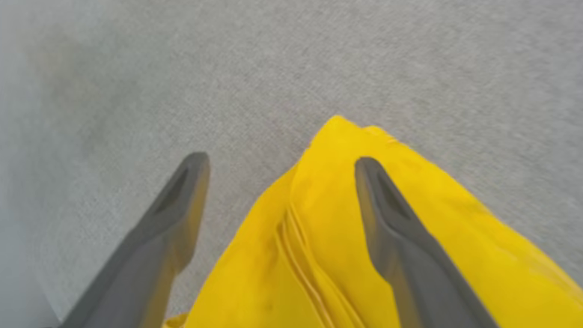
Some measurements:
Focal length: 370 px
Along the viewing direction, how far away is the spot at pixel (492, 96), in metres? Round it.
roughly 0.19 metres

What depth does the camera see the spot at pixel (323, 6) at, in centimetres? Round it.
roughly 23 centimetres

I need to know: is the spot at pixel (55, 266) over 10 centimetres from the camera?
yep

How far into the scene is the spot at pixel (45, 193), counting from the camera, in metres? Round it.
roughly 0.26 metres

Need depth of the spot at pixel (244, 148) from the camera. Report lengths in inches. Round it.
roughly 8 inches

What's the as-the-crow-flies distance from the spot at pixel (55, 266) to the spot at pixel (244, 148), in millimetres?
roughly 155 millimetres

